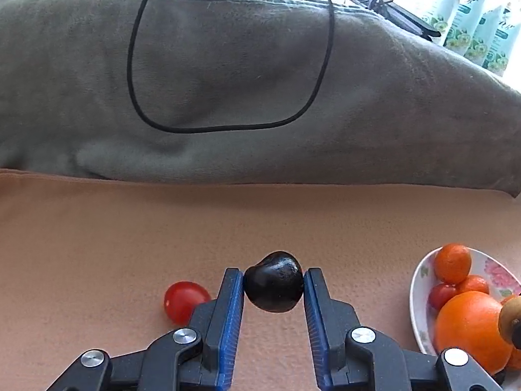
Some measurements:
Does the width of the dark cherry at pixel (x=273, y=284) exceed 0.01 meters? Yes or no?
yes
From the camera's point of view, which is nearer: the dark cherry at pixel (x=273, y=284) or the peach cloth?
the dark cherry
